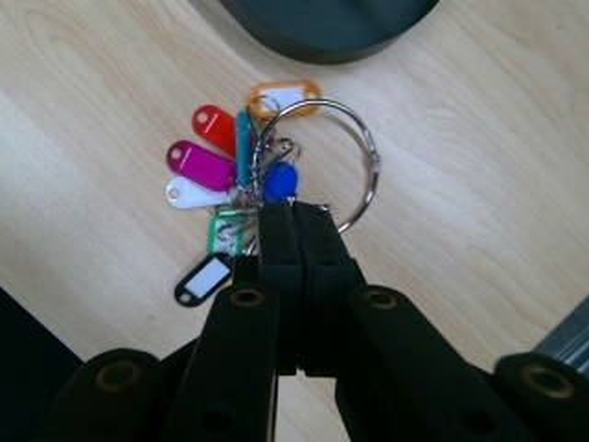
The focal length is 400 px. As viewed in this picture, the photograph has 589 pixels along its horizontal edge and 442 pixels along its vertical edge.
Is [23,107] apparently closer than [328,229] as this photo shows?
No

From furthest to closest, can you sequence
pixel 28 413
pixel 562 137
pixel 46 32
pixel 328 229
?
pixel 562 137, pixel 28 413, pixel 46 32, pixel 328 229

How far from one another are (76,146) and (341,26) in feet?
0.61

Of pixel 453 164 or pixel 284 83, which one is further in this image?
pixel 453 164

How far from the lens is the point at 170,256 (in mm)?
261

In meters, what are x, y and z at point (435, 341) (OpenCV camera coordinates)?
(0.022, 0.019, 0.065)

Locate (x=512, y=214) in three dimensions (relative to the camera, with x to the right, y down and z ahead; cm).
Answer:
(15.3, -0.5, 29.8)

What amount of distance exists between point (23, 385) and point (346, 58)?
0.30 metres

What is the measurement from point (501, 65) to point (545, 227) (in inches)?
4.68

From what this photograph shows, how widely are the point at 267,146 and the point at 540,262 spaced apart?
0.703 feet

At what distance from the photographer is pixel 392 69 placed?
0.27 m

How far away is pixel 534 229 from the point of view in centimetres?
30.2

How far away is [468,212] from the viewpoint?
0.29m

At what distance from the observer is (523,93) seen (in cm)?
29.1

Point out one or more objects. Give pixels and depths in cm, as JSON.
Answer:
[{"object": "tags", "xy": [203, 166], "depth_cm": 25.4}]

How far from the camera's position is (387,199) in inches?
11.11

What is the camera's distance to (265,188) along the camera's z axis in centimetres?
25.7

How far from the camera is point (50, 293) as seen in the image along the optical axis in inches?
9.87
